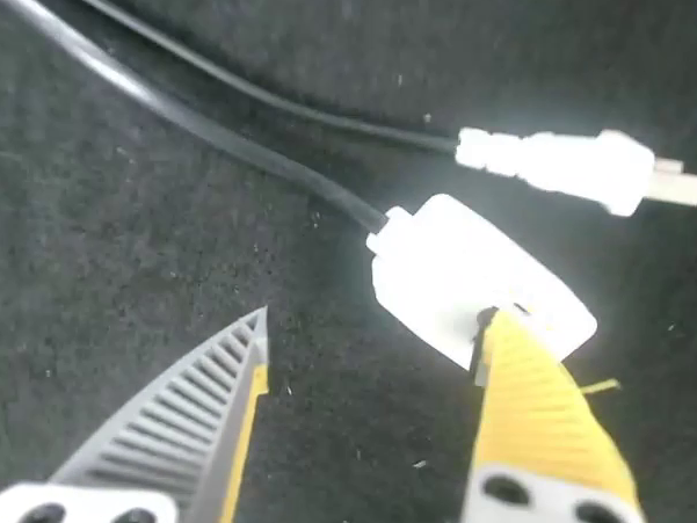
(1) How far from the camera would you say the spot at pixel column 129, row 106 is? (Unit: cm)
Solution: Approx. 11.5 cm.
(2) which of the spot at pixel column 483, row 232 and the spot at pixel column 136, row 448 does the camera see from farther away
Solution: The spot at pixel column 483, row 232.
(3) Give me the depth of the spot at pixel column 435, row 131. (Unit: cm)
Solution: Approx. 12.5 cm.
(4) Let me know the depth of the spot at pixel column 314, row 232. (Unit: cm)
Solution: Approx. 13.3 cm.
(5) Estimate depth: the spot at pixel column 296, row 53. (Unit: cm)
Solution: Approx. 11.4 cm.
(6) Estimate the distance between the camera and the spot at pixel column 100, row 310. (Unit: cm)
Solution: Approx. 13.6 cm.
